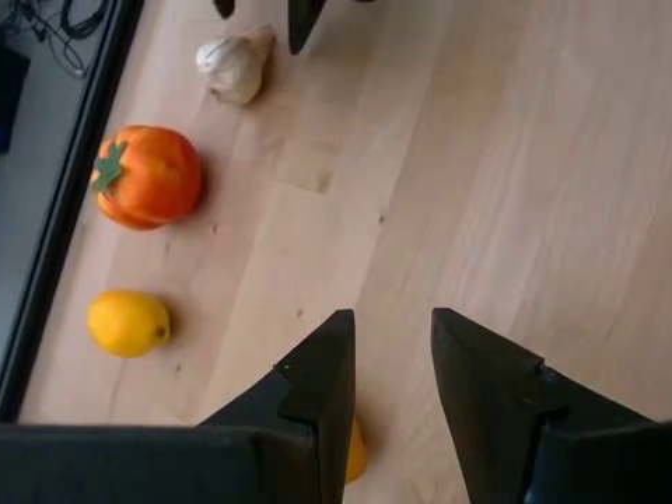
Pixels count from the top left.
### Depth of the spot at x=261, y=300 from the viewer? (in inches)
The camera is separated from the spot at x=261, y=300 by 13.0 inches.

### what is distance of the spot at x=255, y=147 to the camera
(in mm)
The spot at x=255, y=147 lies at roughly 348 millimeters from the camera.

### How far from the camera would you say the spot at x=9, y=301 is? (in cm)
The spot at x=9, y=301 appears at a camera distance of 197.3 centimeters.

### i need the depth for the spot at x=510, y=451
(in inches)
The range from the camera to the spot at x=510, y=451 is 2.5 inches.

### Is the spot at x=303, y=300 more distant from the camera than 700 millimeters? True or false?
False.

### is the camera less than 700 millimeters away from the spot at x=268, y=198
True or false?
True.

